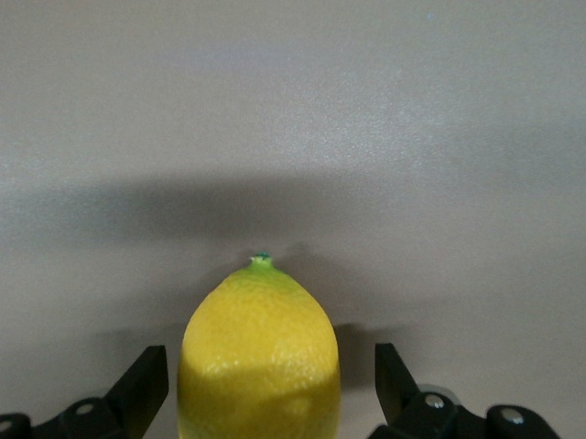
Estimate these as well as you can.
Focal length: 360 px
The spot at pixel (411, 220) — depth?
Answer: Its depth is about 0.161 meters.
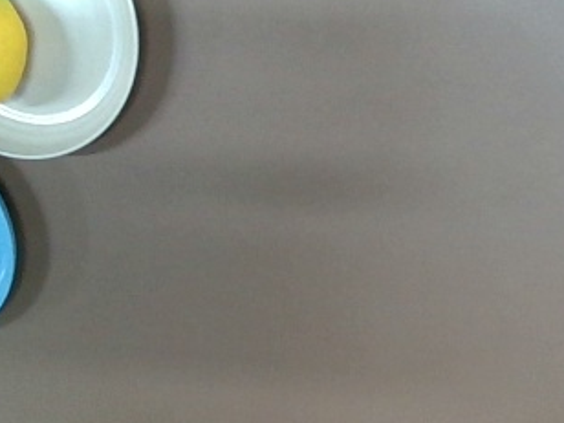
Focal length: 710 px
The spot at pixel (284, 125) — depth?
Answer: Its depth is about 0.548 meters.
